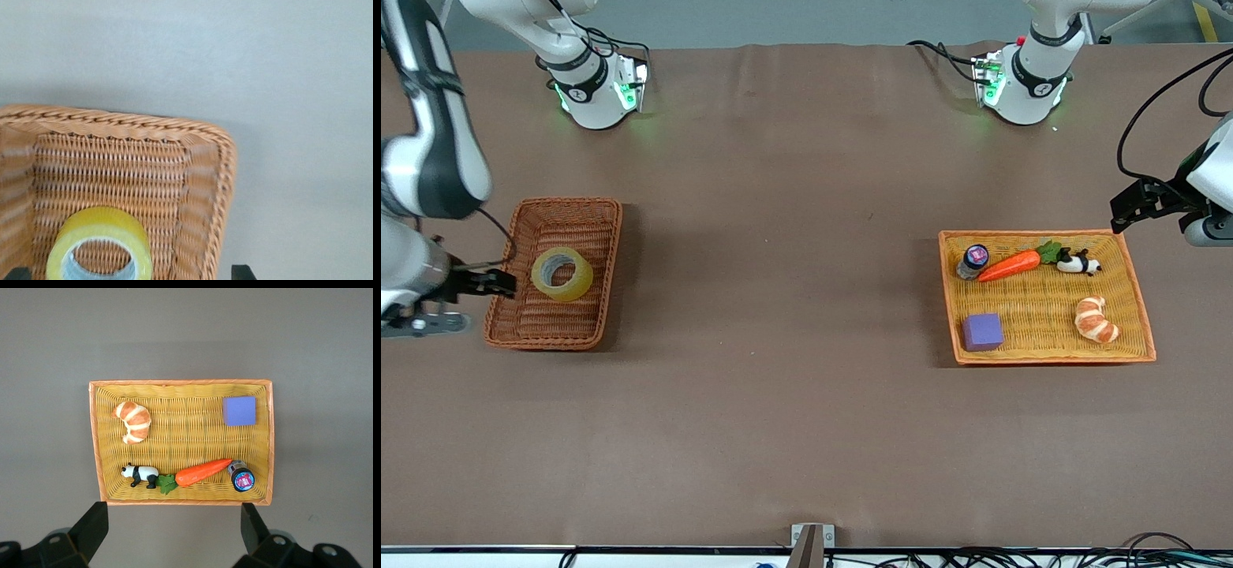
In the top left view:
> What forward advance puts the fingertips level with the basket at 107,118? (in metres)
0.164 m
> Please state the horizontal and vertical adjustment that aligns the gripper's axis with the basket at 107,118. (in metres)
0.031 m to the left; 0.068 m up
> Is the tape at 101,221 inside 0.1 m of the manipulator's finger tips?
no
